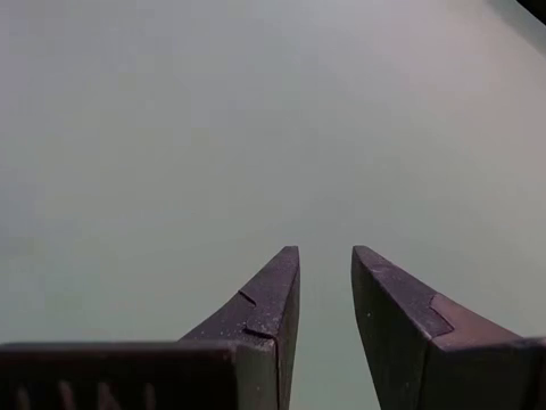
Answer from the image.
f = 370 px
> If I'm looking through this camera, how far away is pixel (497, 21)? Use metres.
0.243
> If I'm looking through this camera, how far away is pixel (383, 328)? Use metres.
0.076
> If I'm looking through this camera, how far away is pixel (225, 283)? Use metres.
0.212
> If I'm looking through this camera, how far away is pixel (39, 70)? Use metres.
0.284
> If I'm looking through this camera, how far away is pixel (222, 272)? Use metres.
0.215
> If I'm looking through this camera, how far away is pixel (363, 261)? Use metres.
0.091
